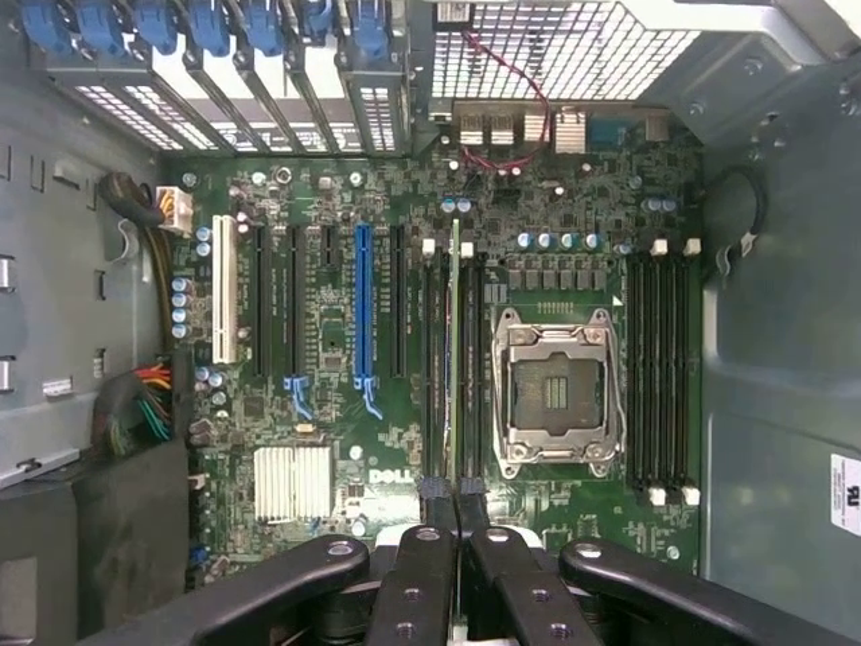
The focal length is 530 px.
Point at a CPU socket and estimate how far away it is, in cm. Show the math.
Position in the image: (554, 370)
Endpoints: (554, 325), (556, 462)
Size in the image = √((556 - 554)² + (462 - 325)²) = 137 px
True size ≈ 8.3 cm
Distance = focal length · true size / size in the image = 530 · 8.3 / 137 = 32.1 cm
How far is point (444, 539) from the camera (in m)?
0.108
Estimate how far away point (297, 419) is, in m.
0.322
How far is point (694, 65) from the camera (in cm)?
23.8
